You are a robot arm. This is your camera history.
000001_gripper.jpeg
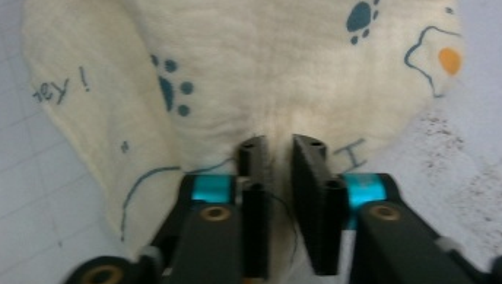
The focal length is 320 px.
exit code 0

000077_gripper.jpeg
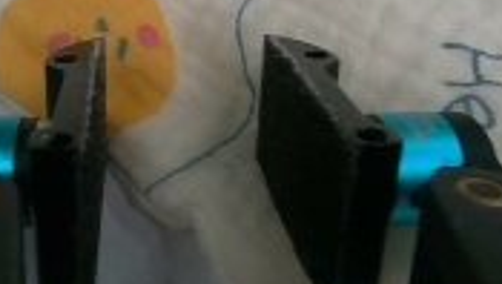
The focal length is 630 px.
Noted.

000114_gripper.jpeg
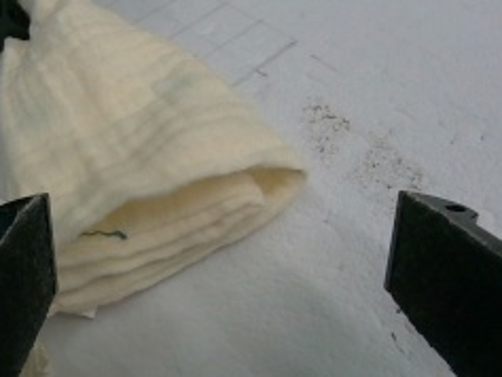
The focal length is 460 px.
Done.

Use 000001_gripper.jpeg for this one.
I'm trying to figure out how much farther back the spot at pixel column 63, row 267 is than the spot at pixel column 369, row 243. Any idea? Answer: Approx. 45 mm
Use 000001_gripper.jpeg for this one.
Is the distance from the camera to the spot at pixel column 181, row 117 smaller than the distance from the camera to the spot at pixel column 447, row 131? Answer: Yes
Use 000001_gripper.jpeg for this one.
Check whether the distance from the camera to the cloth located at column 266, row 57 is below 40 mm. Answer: No
